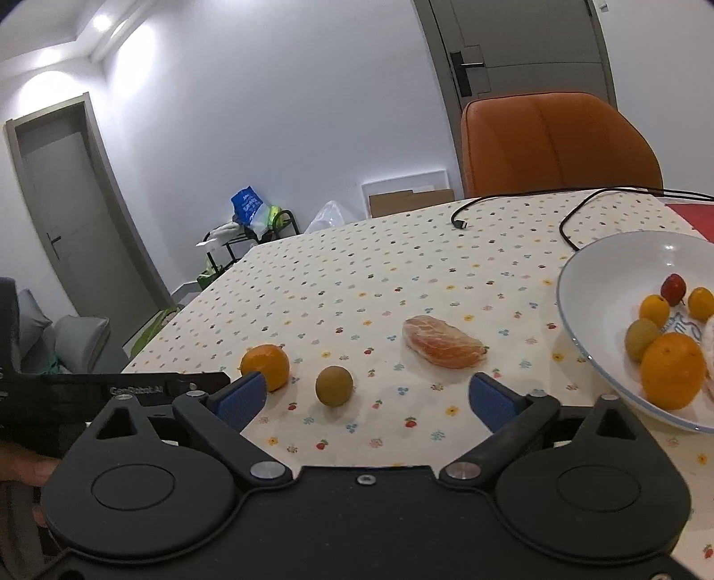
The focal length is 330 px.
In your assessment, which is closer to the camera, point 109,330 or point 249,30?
point 109,330

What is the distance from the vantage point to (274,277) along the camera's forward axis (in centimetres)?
42.6

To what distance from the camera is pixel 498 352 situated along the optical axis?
0.677ft

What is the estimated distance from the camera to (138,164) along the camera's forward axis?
6.445ft

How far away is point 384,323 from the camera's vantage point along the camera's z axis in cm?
27.5

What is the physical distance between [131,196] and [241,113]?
4.072 ft

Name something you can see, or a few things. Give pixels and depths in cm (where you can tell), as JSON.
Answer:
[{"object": "white bowl", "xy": [594, 286], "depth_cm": 19.8}, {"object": "yellow-green fruit", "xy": [334, 385], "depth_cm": 20.5}, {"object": "red mat", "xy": [696, 214]}, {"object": "segment", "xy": [443, 341], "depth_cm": 20.7}]

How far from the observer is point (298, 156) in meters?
1.67

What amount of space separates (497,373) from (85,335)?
1.69 metres

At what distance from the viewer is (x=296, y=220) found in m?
1.89

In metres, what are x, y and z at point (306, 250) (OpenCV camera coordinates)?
(-0.088, -0.066, 0.482)

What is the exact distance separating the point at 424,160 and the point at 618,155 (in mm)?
1131

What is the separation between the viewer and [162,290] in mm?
2316

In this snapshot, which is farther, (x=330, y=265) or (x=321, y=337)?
(x=330, y=265)

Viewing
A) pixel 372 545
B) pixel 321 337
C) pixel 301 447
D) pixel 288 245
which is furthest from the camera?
pixel 288 245

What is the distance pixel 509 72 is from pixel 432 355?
4.989ft

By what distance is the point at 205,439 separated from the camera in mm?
64

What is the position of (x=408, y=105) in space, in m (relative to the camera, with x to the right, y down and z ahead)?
(0.196, -0.896, 1.384)
